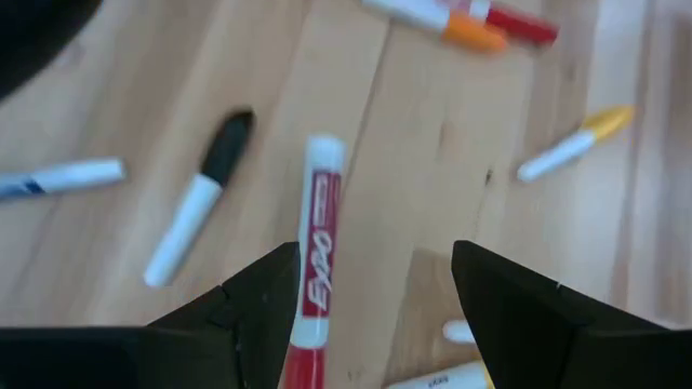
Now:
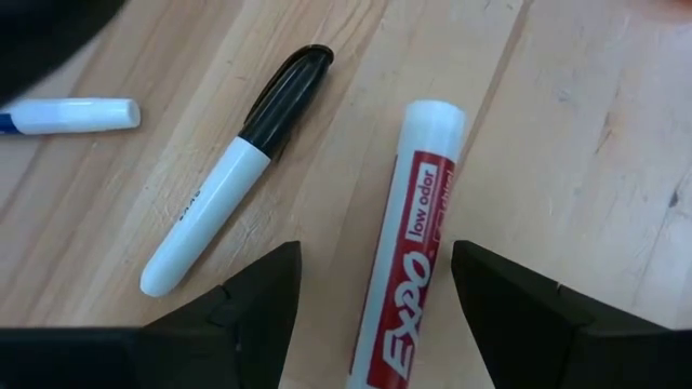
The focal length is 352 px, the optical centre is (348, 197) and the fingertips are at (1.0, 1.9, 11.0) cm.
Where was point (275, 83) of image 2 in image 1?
[219, 136]
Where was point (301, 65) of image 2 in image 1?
[234, 124]
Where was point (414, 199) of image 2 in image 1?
[316, 200]
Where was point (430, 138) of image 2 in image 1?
[322, 162]
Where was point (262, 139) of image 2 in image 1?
[215, 175]
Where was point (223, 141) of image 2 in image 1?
[189, 179]
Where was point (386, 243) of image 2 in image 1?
[303, 229]
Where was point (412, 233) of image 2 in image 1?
[317, 221]
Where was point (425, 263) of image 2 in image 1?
[327, 238]
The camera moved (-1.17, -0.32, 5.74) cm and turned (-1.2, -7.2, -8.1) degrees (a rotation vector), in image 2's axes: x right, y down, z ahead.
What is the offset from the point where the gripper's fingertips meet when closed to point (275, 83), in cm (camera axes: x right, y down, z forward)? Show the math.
Match in image 1: (219, 136)
Lens distortion: small
Corrected for the turn = (219, 136) rotated by (1.2, 7.2, 8.1) degrees = (277, 117)
Disparity in y = 117 - 83 = 34 px
Pixels from centre = 117 - 197 = -80 px
Depth = (focal length × move down - pixels from centre × move ahead) / disparity = (352 × (-0.32) - (-80) × 5.74) / 34 = (-112.64 - (-459.2)) / 34 = 346.56 / 34 = 10.2 cm
Right of the camera = (x - centre x) × depth / focal length = (275 - 348) × 10.2 / 352 = -2.1 cm
Down from the camera = (y - centre y) × depth / focal length = (83 - 197) × 10.2 / 352 = -3.3 cm
Offset = (right, down, depth) - fingertips = (-2.1, -3.3, 10.2) - (1.0, 1.9, 11.0) = (-3.1, -5.2, -0.8) cm
Between the fingers? no
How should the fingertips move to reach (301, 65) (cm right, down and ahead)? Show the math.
Match in image 1: (234, 124)
Lens distortion: small
Corrected for the turn = (234, 124) rotated by (1.2, 7.2, 8.1) degrees = (292, 107)
Disparity in y = 107 - 65 = 42 px
Pixels from centre = 107 - 197 = -90 px
Depth = (focal length × move down - pixels from centre × move ahead) / disparity = (352 × (-0.32) - (-90) × 5.74) / 42 = (-112.64 - (-516.6)) / 42 = 403.96 / 42 = 9.6 cm
Right of the camera = (x - centre x) × depth / focal length = (301 - 348) × 9.6 / 352 = -1.3 cm
Down from the camera = (y - centre y) × depth / focal length = (65 - 197) × 9.6 / 352 = -3.6 cm
Offset = (right, down, depth) - fingertips = (-1.3, -3.6, 9.6) - (1.0, 1.9, 11.0) = (-2.3, -5.5, -1.4) cm
Between the fingers? no
